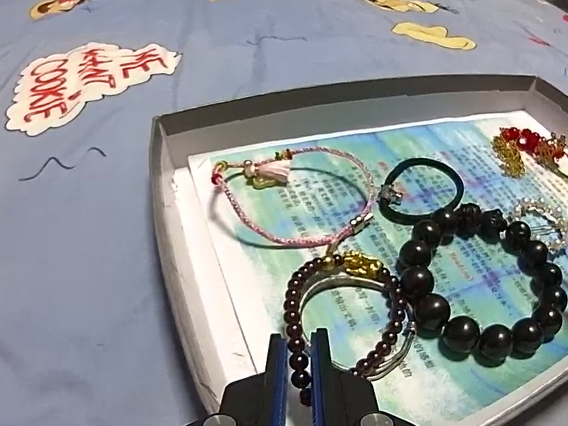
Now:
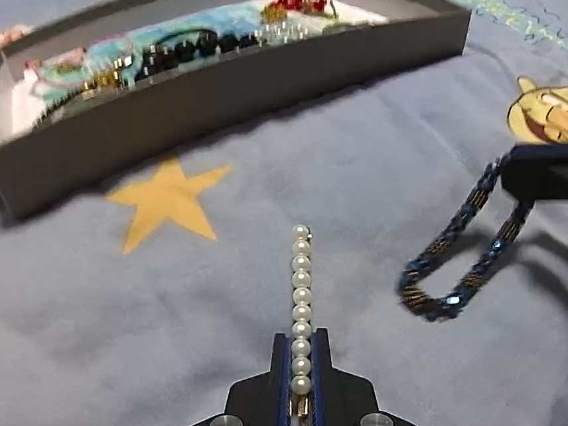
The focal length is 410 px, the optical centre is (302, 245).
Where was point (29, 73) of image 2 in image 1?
[201, 173]
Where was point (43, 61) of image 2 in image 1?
[219, 151]
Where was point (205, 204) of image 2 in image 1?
out of view
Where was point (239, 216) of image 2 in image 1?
out of view
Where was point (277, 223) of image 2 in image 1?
out of view
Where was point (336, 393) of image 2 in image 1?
on the gripper
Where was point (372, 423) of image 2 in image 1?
on the gripper
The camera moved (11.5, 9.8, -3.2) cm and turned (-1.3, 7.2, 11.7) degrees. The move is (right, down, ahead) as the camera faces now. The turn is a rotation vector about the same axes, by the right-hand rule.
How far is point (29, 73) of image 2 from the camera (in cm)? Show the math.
Match in image 1: (201, 173)
Lens distortion: too large to triangulate
Estimated depth ≈ 23.9 cm
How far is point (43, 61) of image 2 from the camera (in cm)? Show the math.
Match in image 1: (219, 151)
Lens distortion: too large to triangulate
Estimated depth ≈ 24.5 cm
